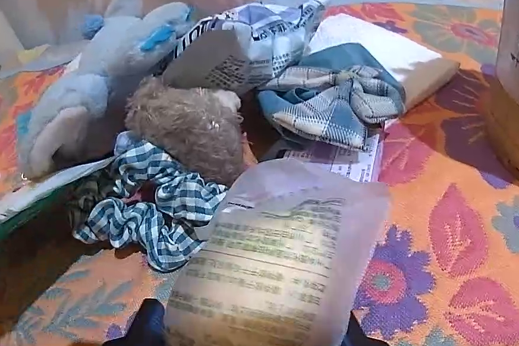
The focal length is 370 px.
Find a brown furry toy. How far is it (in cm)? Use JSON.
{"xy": [195, 125], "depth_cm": 14.0}
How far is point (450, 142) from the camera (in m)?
0.162
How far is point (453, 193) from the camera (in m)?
0.143
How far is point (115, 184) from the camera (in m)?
0.149
